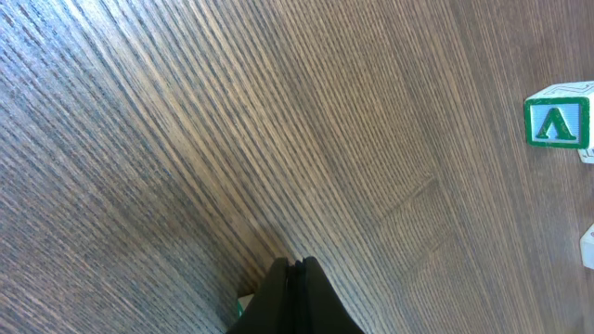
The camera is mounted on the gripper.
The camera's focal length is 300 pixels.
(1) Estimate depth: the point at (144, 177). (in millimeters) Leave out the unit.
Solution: 94
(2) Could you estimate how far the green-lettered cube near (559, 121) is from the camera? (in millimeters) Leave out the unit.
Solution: 166
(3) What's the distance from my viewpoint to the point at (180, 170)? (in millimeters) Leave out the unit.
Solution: 99
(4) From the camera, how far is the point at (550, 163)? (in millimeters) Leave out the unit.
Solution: 202
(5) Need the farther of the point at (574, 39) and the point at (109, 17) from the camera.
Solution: point at (574, 39)
